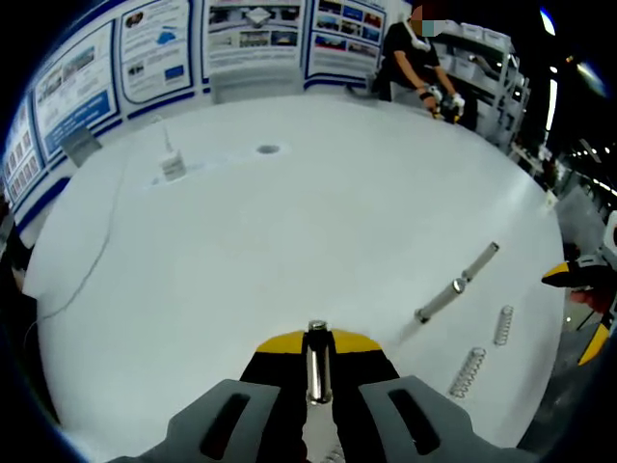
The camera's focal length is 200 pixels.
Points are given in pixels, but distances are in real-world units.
Euclidean distance point (345, 187) to point (410, 73):
1136 mm
point (410, 73) distance from viewpoint:
795 mm
d(point (389, 204), point (416, 124)):
644 mm
nearer to lens (point (416, 124) / point (389, 204)):
point (389, 204)
range offset point (284, 130) behind point (345, 187):
141 mm
Euclidean point (462, 288)–point (284, 130):
443 mm
